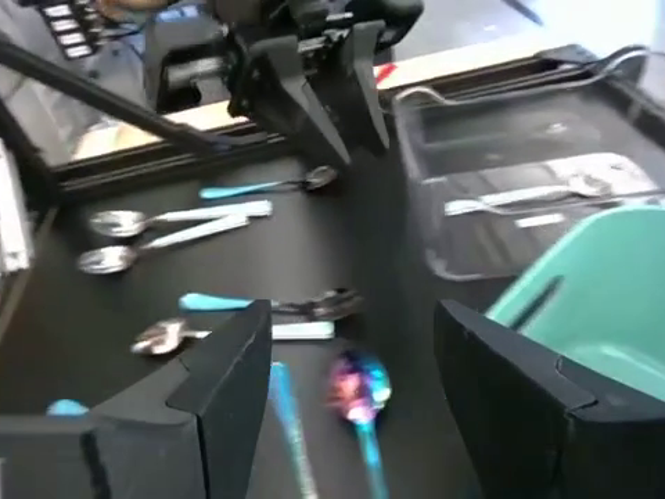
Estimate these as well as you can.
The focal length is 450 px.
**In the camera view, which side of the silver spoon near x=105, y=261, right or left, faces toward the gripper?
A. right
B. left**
A

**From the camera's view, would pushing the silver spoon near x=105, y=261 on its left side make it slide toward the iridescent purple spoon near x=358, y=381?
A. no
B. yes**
B

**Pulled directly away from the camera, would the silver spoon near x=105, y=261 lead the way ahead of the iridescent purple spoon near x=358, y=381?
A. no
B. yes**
B

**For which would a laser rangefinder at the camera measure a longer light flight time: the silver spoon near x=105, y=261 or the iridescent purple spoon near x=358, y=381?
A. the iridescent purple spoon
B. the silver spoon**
B

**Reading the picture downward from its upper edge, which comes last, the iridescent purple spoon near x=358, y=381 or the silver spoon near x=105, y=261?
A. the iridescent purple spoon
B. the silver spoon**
A

